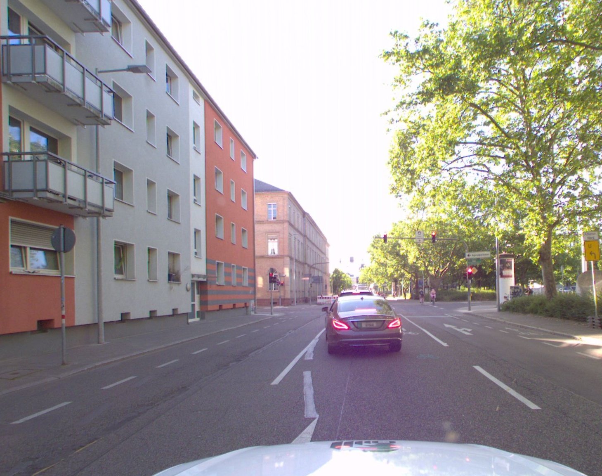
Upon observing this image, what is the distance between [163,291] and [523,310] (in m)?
18.2

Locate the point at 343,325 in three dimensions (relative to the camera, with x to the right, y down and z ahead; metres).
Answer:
(1.02, 2.00, 9.10)

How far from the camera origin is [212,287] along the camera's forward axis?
23190mm

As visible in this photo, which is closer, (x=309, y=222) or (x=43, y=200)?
(x=43, y=200)

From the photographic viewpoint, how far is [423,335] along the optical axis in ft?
42.3

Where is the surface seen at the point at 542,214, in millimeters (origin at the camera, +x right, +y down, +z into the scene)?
(10943, -1100, 16990)

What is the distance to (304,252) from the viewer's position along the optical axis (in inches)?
2408

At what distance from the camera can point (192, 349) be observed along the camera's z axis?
39.1 ft

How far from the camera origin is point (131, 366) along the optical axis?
9.76 m

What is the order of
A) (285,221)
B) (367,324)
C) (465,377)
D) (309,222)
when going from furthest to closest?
(309,222) → (285,221) → (367,324) → (465,377)

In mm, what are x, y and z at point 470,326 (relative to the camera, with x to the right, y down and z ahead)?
(7226, 3665, 15805)

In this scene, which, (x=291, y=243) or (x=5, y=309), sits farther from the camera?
(x=291, y=243)

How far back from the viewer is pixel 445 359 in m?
8.14

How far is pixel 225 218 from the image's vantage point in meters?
26.0

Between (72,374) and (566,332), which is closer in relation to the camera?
(72,374)

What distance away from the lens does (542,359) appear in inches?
308

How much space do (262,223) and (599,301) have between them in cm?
3997

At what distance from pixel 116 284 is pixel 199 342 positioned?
11.6ft

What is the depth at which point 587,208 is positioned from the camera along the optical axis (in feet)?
61.1

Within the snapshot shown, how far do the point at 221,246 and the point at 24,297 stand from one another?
14363 mm

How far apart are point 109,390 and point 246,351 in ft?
14.8

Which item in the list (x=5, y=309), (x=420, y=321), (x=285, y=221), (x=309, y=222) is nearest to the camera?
(x=5, y=309)

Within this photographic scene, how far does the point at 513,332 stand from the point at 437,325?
12.8 feet
